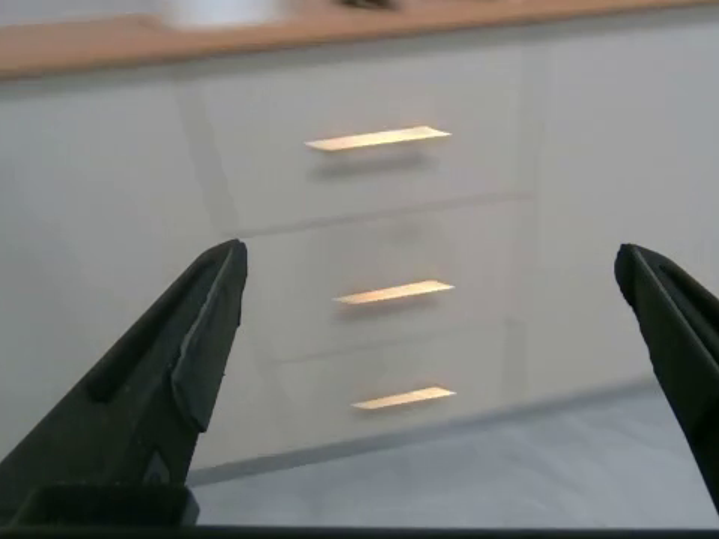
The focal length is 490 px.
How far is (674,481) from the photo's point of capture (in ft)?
2.85

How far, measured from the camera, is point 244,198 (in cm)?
62.7

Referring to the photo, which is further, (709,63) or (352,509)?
(352,509)

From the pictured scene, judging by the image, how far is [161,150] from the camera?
0.58 metres

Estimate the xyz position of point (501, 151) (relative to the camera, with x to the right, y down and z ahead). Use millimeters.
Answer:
(190, -158, 642)

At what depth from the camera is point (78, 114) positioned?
555 millimetres

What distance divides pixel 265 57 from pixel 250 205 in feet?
0.59

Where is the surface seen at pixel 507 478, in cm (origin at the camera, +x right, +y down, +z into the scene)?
(28.7, 40.7, 92.5)

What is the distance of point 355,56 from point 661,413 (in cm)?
96.5

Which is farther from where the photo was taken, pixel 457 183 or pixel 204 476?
pixel 204 476

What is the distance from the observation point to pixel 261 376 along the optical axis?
0.79 metres

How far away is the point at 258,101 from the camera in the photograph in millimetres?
568

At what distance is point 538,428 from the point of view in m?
1.01

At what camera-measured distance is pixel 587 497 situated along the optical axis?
87.1cm

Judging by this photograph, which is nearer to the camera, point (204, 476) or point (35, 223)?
point (35, 223)

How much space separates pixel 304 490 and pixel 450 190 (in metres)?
0.64

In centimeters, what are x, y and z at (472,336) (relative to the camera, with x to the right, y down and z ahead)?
(19.1, 11.2, 80.9)

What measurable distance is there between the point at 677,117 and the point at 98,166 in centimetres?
75.2

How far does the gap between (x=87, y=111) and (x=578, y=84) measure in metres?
0.58

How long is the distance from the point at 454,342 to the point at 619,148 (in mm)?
388

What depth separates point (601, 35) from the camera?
22.41 inches
